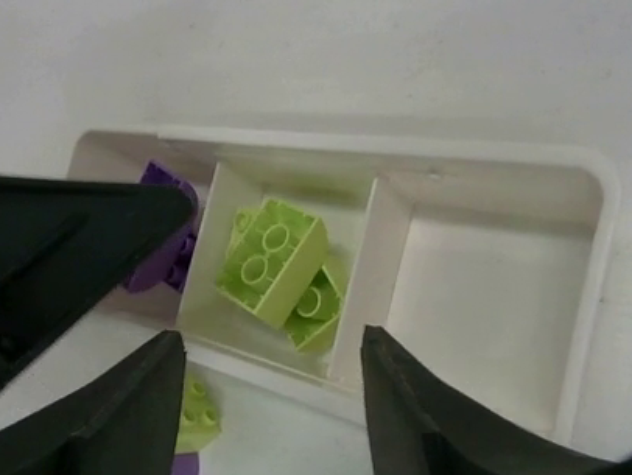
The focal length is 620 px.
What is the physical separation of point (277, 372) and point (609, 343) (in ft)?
0.40

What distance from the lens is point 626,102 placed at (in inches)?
9.46

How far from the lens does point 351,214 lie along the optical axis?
0.947 ft

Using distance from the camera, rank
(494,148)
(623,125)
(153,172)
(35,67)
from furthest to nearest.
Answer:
(35,67), (153,172), (623,125), (494,148)

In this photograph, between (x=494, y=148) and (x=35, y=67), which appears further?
(x=35, y=67)

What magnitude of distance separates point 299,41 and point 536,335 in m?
0.20

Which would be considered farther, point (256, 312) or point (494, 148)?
point (256, 312)

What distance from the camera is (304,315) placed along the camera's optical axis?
0.26 metres

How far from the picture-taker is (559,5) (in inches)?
10.38

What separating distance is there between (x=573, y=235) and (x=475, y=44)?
0.10m

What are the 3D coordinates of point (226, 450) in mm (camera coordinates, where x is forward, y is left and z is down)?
(302, 45, 107)

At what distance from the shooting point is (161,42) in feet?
1.33

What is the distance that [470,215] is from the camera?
0.26 meters

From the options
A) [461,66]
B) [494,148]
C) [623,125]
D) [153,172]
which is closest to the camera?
[494,148]

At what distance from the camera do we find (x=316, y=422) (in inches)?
10.97

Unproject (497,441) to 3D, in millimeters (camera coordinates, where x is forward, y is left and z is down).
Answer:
(80, -24, 27)

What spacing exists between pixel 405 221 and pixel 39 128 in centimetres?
32.6

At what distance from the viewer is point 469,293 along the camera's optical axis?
25.1 centimetres

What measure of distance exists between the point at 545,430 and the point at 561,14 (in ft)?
0.55

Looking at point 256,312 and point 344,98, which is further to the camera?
point 344,98

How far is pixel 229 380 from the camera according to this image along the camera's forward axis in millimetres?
311

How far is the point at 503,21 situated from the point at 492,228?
0.10 meters

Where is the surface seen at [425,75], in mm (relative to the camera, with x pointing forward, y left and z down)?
(290, -51, -75)
